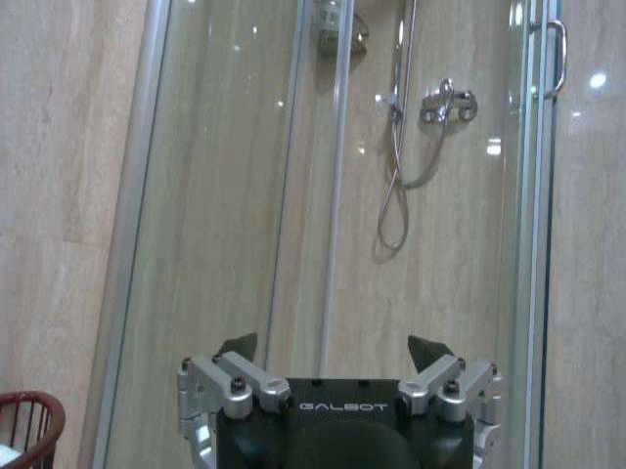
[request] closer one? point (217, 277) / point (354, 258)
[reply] Point (217, 277).
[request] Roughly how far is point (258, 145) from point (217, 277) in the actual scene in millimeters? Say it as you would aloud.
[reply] Two hundred twenty-one millimetres.
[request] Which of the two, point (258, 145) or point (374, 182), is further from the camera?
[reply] Point (374, 182).
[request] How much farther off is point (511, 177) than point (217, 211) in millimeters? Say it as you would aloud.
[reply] Four hundred millimetres.
